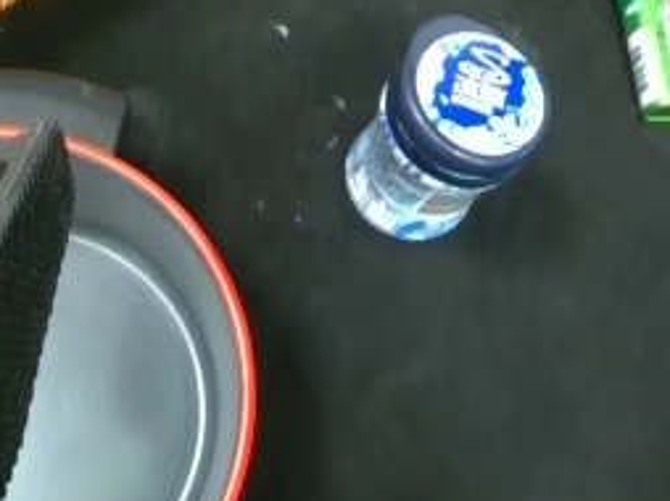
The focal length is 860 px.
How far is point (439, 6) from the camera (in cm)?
35.1
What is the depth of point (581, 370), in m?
0.308
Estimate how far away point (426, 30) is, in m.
0.255
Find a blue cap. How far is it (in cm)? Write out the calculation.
Pixel: (465, 93)
Endpoints: (400, 69), (537, 142)
Span in the image = √((537 − 400)² + (142 − 69)²) = 155 px
True span ≈ 4.5 cm
Depth = focal length × true span / span in the image = 860 × 4.5 / 155 = 25.0 cm
